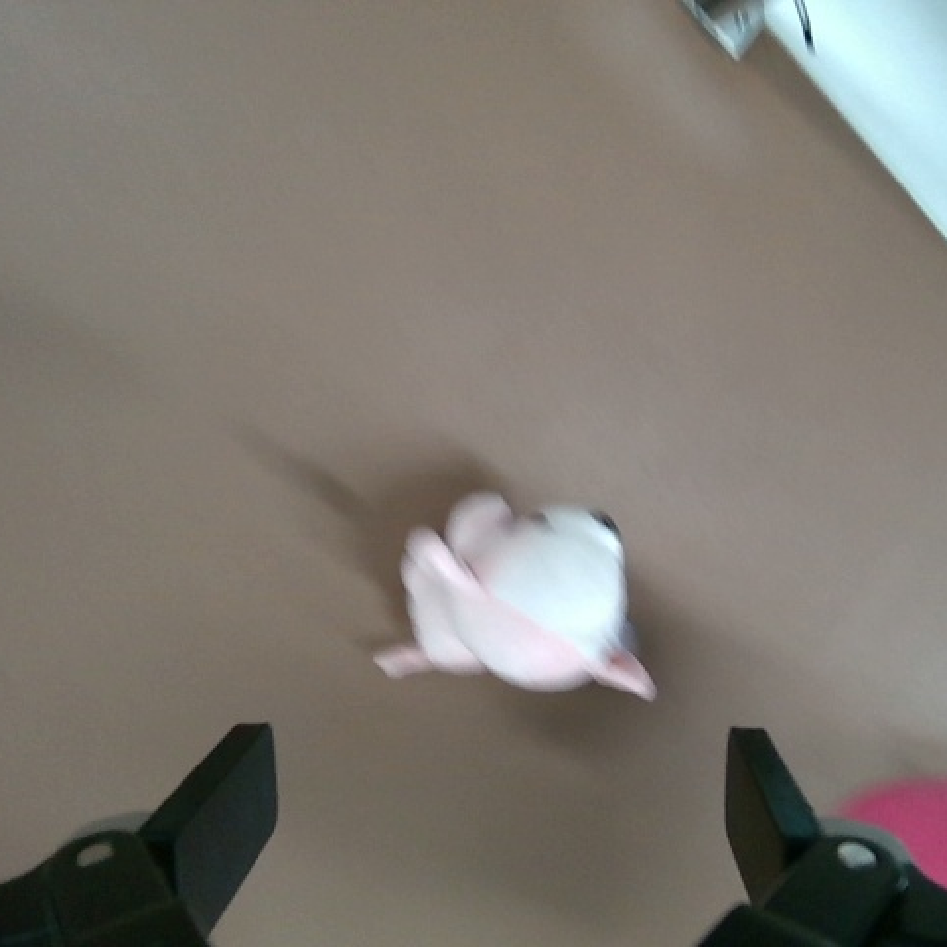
Would you say the small pale pink-and-white plush seen at <517, 596> is less than 48 cm from the gripper's fingertips? Return JSON.
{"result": true}
